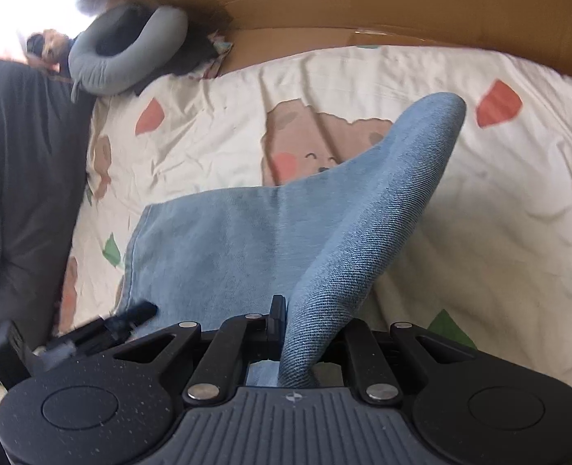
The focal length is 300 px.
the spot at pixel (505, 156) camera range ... 0.28 m
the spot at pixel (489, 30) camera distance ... 0.26 m
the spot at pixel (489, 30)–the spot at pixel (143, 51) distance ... 0.59 m
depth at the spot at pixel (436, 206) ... 0.31 m
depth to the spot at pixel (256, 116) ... 0.44 m
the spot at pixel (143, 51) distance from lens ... 0.47 m
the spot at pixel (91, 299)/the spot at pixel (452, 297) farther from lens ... the spot at pixel (91, 299)
